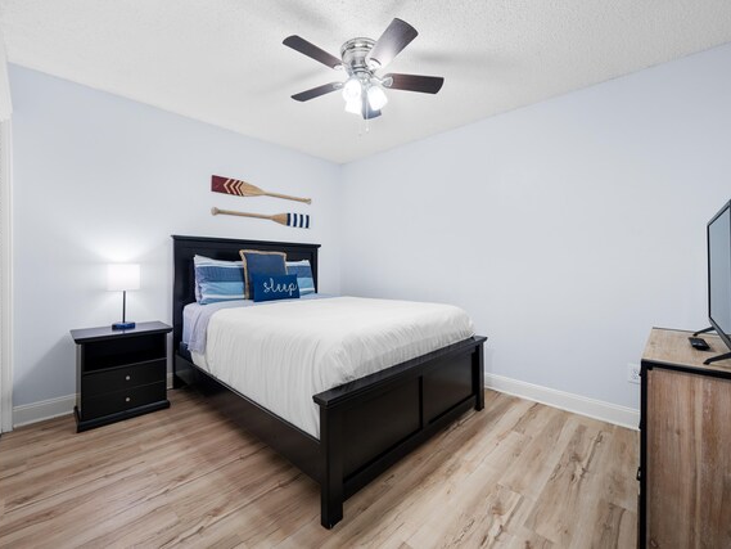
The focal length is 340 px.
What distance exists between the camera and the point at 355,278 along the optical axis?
4.53 meters

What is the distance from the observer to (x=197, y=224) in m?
3.35

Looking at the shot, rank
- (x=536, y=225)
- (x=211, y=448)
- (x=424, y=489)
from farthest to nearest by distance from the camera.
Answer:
(x=536, y=225), (x=211, y=448), (x=424, y=489)

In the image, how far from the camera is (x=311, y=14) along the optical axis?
1.89 meters

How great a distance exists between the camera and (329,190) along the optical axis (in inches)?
182

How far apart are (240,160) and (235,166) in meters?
0.10

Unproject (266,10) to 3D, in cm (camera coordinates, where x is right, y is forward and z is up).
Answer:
(-55, 188, 147)

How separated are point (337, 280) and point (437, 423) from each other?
9.12ft

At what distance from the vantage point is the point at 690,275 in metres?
2.26

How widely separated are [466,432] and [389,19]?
267cm

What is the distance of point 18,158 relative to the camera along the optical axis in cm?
240

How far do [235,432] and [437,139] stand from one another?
3304mm

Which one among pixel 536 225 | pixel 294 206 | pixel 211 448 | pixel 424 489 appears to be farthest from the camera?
pixel 294 206

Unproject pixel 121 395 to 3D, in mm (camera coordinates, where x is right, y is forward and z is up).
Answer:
(-1832, 2518, -904)

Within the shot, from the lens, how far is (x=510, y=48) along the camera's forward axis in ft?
7.23

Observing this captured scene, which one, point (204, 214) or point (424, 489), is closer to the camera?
point (424, 489)

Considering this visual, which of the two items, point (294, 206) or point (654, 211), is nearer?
point (654, 211)

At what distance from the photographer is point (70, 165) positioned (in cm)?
261

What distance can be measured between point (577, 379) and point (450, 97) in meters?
2.53

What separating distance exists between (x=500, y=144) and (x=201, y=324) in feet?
10.0

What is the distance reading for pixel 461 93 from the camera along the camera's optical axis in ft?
9.12

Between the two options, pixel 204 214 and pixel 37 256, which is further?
pixel 204 214

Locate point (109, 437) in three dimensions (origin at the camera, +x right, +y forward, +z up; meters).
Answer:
(-1.74, 2.28, -1.11)
